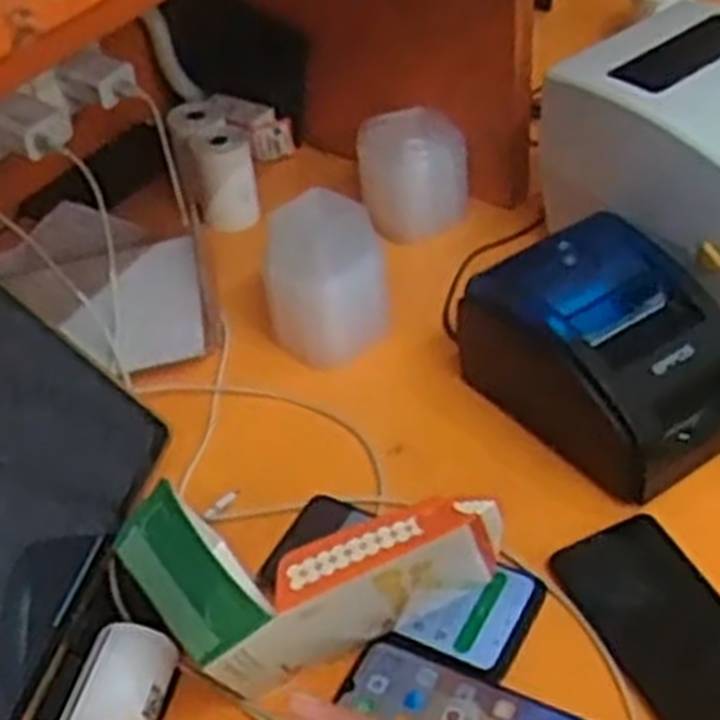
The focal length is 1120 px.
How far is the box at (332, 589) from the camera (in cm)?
61.4
